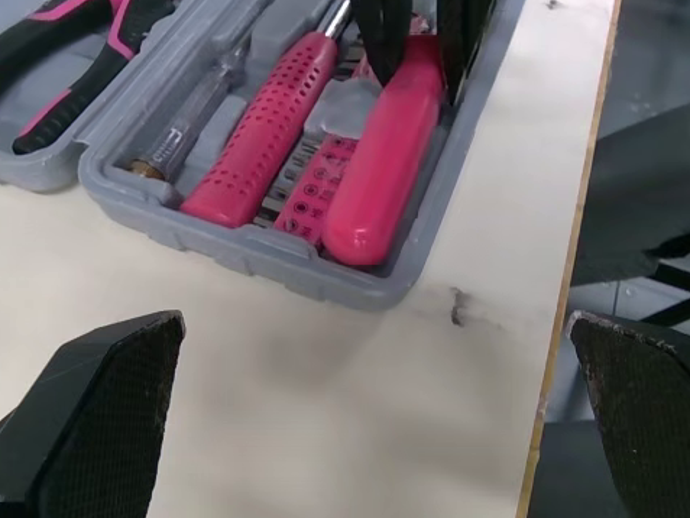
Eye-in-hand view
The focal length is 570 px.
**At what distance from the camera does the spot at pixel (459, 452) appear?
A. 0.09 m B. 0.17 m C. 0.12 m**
B

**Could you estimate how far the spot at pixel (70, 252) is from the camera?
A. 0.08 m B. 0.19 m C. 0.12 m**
B

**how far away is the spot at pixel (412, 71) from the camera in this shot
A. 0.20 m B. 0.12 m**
A

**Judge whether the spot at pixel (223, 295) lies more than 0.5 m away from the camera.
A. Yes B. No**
B

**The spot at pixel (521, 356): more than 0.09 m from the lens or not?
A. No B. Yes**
B

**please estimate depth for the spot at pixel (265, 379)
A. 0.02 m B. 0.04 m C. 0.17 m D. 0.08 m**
C

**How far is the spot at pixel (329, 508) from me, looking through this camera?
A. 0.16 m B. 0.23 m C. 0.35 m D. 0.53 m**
A

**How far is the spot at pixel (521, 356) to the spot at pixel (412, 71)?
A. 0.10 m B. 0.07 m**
A

